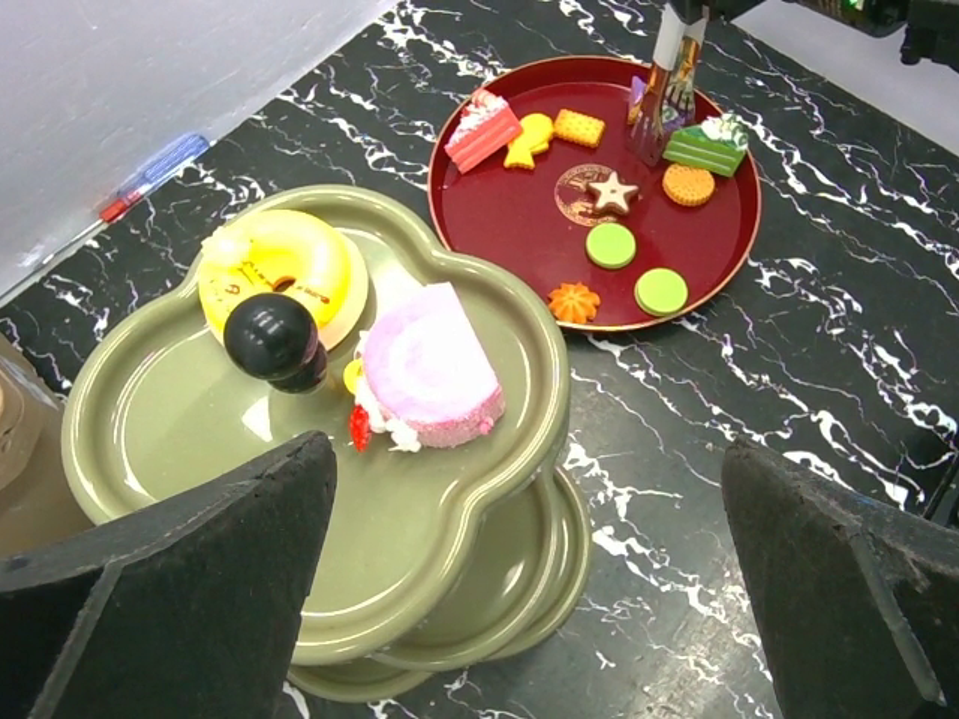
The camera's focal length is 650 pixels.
To tow the black knob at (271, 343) toward the nearer side edge of the picture, do you pull it left?
Yes

If the photo were rotated a quarter turn counterclockwise, would the black knob end up nearer the top or bottom?
Bottom

